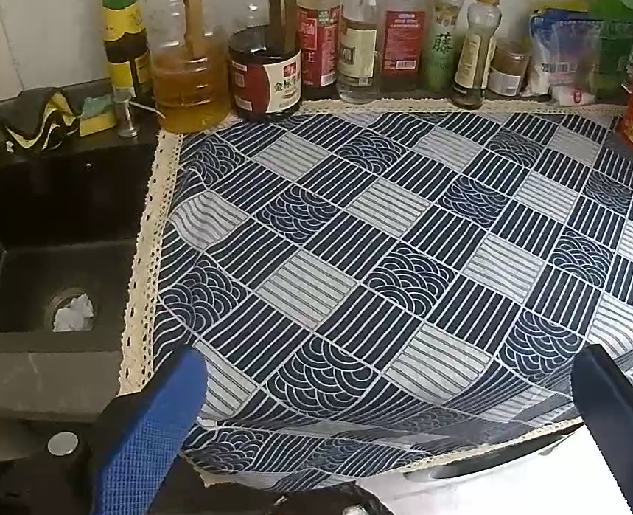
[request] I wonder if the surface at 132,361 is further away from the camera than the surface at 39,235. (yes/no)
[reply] no
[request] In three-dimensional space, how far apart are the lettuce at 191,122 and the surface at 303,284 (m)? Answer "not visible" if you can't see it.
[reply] not visible
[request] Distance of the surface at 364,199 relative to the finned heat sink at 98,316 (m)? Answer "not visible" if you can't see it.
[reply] not visible
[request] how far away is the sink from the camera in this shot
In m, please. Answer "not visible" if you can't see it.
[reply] 0.706
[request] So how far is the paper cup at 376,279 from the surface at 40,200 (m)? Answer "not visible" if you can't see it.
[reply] not visible
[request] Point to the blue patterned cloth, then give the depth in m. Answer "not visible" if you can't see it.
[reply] 427,248, 0.480 meters
